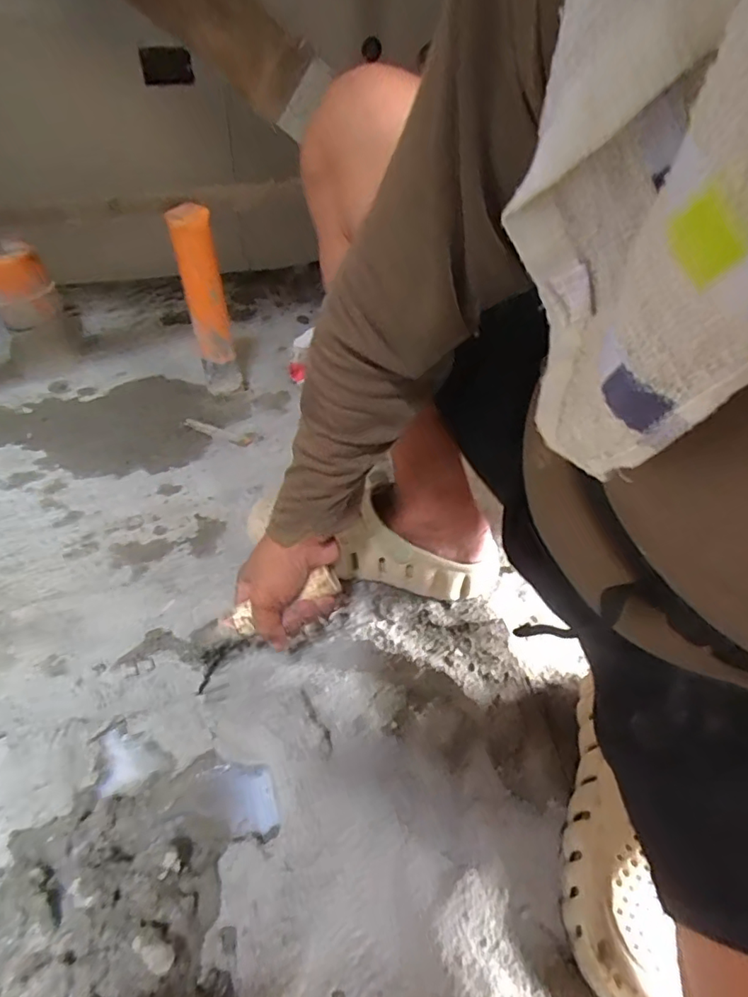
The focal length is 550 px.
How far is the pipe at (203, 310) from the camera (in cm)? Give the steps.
Opposite edges: (184, 203), (223, 394)
Actual size ~ 30.3 cm
Size in the image = sqrt((223 - 184)**2 + (394 - 203)**2) = 195 px
Depth = focal length * actual size / size in the image = 550 * 30.3 / 195 = 85.5 cm
